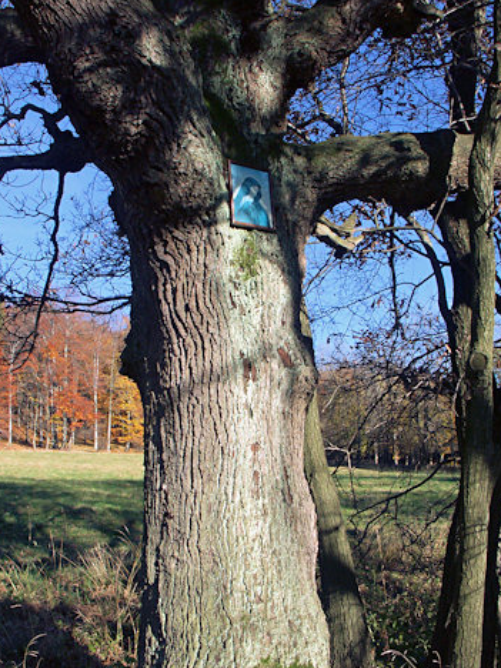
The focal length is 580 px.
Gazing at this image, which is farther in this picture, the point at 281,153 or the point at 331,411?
the point at 331,411

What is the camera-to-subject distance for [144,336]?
2.71 metres

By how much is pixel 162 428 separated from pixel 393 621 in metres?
2.99

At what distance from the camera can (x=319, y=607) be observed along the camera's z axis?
256cm

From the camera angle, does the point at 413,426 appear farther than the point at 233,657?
Yes

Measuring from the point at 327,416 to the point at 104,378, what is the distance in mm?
40974

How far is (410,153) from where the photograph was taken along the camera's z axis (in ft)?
10.2

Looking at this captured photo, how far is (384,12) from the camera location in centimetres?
318

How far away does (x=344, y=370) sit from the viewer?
4883 millimetres

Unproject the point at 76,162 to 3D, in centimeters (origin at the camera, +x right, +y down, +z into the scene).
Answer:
(-137, -135, 464)

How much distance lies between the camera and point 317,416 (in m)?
4.34

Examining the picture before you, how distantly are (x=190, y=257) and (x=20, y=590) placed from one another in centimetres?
414

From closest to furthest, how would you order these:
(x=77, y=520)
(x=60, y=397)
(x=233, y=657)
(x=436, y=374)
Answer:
(x=233, y=657)
(x=436, y=374)
(x=77, y=520)
(x=60, y=397)

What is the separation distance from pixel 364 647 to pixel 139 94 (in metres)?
3.52

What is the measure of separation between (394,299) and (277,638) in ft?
11.2

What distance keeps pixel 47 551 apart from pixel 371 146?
6.74m

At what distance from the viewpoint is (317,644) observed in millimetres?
2472

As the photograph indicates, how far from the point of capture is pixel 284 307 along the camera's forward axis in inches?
105

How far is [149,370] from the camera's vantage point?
2.68 meters

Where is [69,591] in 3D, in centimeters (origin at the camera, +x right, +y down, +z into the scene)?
(-163, 232, 516)

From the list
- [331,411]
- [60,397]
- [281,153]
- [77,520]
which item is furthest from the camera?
[60,397]

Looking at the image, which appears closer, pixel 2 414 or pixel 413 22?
pixel 413 22

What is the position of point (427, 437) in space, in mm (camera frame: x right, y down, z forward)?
(1371, 803, 4392)
